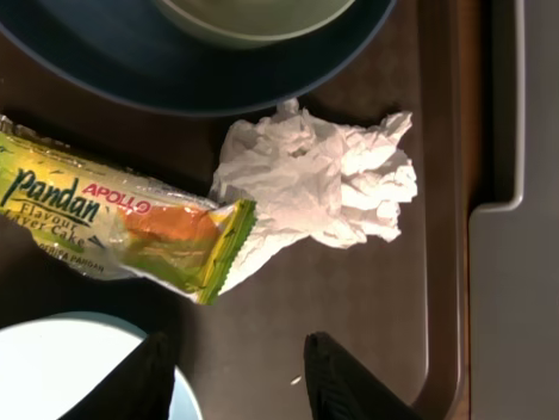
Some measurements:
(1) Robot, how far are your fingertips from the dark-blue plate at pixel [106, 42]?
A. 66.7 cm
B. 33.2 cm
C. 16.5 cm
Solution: C
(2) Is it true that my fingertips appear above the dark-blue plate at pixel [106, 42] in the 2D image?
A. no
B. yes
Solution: A
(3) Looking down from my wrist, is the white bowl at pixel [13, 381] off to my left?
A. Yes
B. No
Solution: A
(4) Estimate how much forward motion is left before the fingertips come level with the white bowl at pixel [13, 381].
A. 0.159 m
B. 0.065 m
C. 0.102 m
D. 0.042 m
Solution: B
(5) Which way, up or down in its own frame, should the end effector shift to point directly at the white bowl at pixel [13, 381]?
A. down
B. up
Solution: A
